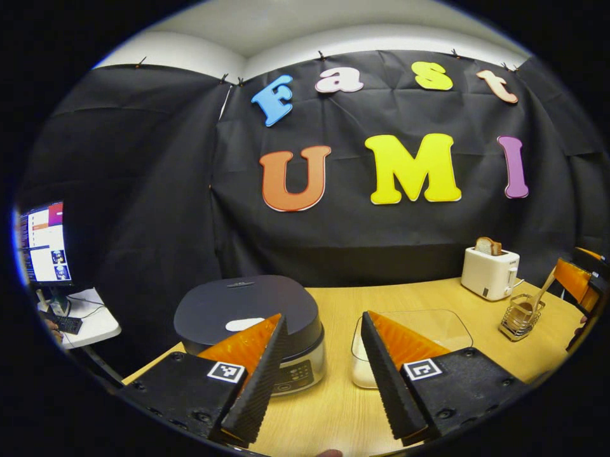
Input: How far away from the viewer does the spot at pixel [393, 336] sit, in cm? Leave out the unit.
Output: 9.5
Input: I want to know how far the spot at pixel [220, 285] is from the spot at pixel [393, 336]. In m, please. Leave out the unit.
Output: 0.323
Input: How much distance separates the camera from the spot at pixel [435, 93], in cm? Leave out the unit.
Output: 49.9
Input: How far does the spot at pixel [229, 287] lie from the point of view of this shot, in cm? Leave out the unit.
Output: 33.3
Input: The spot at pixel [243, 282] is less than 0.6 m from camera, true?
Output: yep
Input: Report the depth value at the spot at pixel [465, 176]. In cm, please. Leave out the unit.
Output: 51.7
